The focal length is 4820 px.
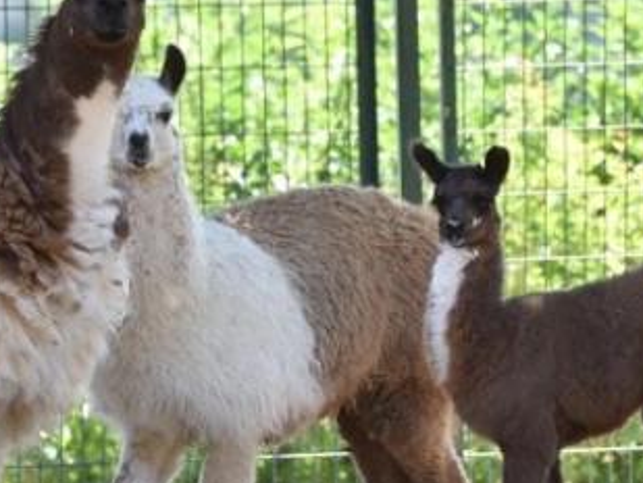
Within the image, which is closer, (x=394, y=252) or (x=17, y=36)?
(x=394, y=252)

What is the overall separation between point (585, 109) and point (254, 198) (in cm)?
165

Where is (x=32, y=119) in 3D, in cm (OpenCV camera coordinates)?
(-83, -35, 1393)

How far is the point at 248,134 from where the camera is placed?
61.0 ft

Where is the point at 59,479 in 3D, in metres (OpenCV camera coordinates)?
(-0.99, 0.90, 18.14)

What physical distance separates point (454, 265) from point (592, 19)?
4335mm

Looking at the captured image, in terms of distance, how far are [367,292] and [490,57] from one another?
7.04ft

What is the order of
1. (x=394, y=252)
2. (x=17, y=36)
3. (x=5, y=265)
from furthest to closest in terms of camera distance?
(x=17, y=36) > (x=394, y=252) > (x=5, y=265)

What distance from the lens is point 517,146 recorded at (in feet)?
60.6

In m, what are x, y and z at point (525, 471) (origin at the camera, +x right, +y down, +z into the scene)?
(0.61, 0.69, 14.35)

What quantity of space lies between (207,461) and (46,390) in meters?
1.62

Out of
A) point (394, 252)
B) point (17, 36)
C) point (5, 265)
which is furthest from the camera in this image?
point (17, 36)

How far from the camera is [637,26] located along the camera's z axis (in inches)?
722

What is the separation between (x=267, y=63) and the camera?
18637 mm

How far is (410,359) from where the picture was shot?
659 inches

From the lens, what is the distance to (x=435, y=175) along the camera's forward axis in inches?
580

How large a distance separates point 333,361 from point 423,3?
253 inches

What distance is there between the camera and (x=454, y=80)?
1809cm

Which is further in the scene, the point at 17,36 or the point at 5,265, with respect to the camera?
the point at 17,36

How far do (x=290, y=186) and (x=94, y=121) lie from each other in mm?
4902

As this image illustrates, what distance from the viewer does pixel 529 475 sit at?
14.3 m

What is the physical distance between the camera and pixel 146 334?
15316 mm

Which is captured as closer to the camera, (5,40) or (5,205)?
(5,205)
